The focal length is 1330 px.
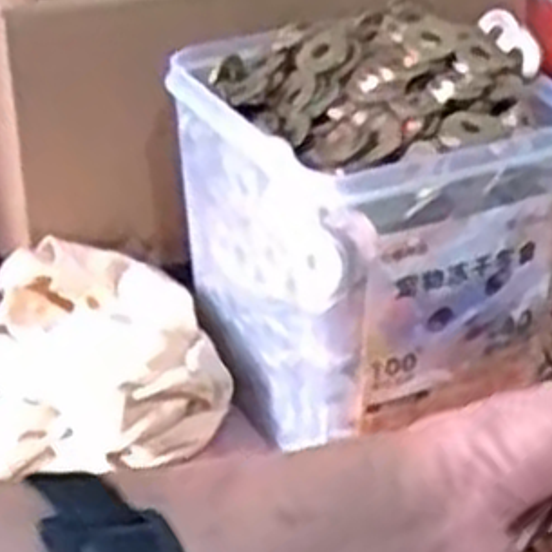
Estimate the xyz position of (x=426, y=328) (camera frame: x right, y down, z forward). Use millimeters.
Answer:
(65, 23, 572)

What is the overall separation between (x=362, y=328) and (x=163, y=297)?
133 millimetres

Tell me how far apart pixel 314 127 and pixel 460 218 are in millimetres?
77

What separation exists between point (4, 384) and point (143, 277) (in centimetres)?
8.4

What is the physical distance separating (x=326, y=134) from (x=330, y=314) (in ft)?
0.255

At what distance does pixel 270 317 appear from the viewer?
0.587m

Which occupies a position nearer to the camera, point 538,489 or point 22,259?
point 538,489

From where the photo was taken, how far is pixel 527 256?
1.895ft

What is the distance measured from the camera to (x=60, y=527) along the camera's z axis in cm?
34.7

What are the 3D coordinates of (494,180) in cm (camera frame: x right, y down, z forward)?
(9.0, -4.0, 54.7)

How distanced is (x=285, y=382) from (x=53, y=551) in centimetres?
25.7

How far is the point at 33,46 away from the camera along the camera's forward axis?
0.632m

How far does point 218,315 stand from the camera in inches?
25.09

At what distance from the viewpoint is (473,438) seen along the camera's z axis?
1.364 ft

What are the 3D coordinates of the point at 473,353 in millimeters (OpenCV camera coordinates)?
(89, 35, 596)

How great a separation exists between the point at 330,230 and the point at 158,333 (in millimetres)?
116

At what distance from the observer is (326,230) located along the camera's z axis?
0.536 m

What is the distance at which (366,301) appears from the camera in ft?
1.807

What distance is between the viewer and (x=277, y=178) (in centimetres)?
54.6
